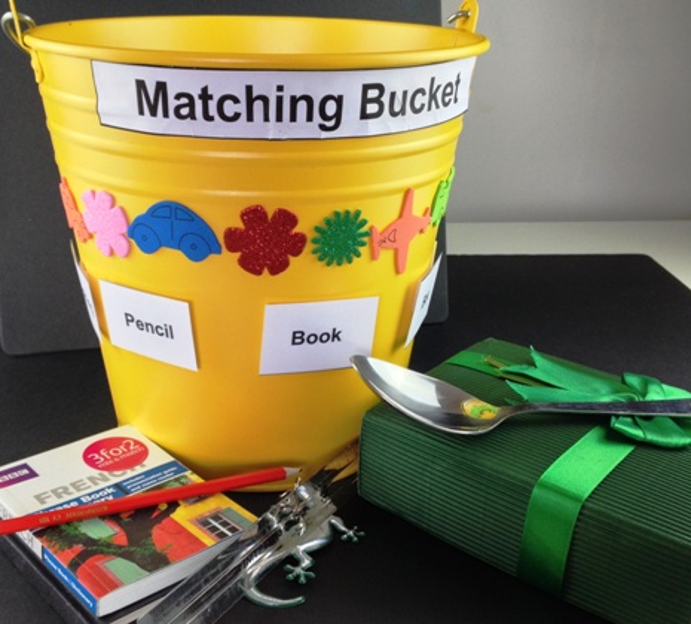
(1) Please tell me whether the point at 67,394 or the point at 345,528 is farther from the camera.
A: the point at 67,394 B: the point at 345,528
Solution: A
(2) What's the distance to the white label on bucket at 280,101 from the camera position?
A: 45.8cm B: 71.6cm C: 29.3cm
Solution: B
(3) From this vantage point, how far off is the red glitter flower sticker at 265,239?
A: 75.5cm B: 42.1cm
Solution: A
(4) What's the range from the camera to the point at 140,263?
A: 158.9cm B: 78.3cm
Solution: B
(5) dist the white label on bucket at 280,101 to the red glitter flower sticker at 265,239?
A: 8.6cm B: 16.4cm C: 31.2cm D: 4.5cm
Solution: A
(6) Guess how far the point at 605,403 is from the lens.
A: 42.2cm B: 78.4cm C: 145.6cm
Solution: B
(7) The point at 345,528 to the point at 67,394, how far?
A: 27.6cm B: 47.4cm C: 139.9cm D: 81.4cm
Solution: A
